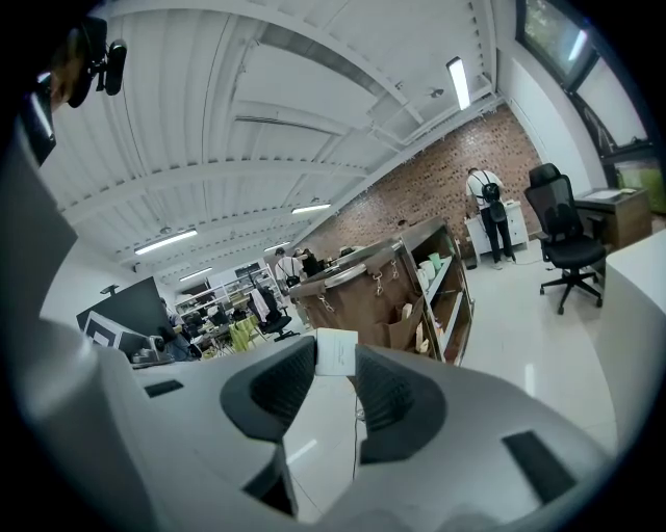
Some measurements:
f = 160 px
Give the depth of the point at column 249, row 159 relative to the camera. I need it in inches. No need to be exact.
Approximately 74 in
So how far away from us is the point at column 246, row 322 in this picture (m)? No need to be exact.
Approximately 2.69 m
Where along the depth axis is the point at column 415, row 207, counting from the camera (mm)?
Approximately 3133 mm
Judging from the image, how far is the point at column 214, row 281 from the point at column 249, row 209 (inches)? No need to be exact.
Approximately 111 in
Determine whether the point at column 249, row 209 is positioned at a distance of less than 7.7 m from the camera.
Yes
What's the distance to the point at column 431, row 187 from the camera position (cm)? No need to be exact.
Approximately 274 cm
